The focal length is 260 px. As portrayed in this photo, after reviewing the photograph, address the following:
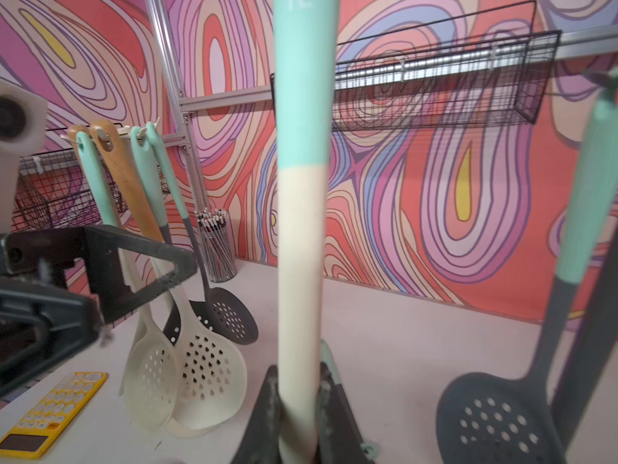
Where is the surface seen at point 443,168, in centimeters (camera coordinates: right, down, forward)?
(27.7, -12.3, 55.3)

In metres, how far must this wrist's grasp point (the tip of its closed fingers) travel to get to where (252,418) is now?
0.029

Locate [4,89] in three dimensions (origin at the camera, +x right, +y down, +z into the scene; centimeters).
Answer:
(-15.4, -6.7, 12.2)

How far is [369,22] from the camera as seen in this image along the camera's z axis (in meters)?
0.517

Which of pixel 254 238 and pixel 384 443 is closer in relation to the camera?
pixel 384 443

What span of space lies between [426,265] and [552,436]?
43.1cm

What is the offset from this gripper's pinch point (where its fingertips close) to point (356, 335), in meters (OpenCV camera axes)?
(0.103, 0.152, 0.456)

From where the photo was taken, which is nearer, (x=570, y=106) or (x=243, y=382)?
(x=243, y=382)

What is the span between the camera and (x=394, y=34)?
0.506 meters

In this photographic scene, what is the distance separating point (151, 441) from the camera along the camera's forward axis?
1.264 feet

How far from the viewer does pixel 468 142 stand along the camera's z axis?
52.0 centimetres

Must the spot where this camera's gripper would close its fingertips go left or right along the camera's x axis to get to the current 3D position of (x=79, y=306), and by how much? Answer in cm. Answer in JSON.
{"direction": "left", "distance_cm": 8.1}

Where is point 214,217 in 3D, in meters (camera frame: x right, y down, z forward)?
(-0.256, -0.037, 0.684)

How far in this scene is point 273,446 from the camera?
61 mm

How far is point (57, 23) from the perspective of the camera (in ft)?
1.635

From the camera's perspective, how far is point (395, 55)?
20.24 inches

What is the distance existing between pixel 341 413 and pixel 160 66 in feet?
2.942

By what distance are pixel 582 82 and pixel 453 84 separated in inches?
6.91

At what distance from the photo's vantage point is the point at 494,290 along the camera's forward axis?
58.8cm

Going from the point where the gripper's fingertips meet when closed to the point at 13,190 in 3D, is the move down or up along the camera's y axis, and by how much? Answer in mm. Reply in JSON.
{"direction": "up", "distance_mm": 73}

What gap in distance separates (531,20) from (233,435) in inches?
29.85

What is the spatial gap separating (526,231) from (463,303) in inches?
7.72

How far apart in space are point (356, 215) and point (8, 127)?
2.003 ft

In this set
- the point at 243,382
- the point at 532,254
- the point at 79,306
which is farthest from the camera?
the point at 532,254

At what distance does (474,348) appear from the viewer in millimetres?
503

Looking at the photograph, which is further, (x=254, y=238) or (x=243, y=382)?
(x=254, y=238)

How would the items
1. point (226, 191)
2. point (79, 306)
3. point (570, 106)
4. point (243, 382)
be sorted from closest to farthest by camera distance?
1. point (79, 306)
2. point (243, 382)
3. point (570, 106)
4. point (226, 191)
